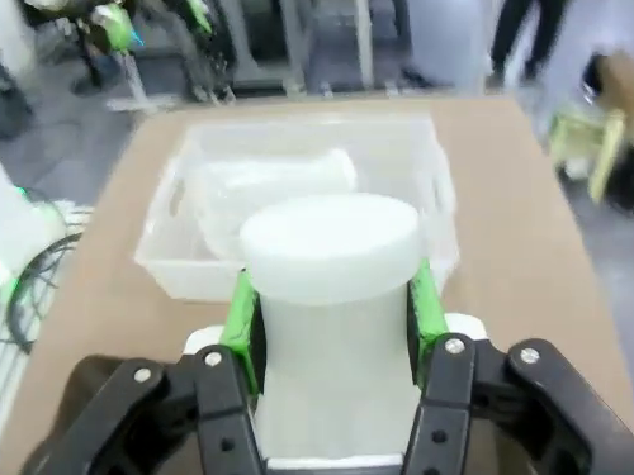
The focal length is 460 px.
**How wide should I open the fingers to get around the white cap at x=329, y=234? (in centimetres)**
4.8

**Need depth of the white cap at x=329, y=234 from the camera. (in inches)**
4.7

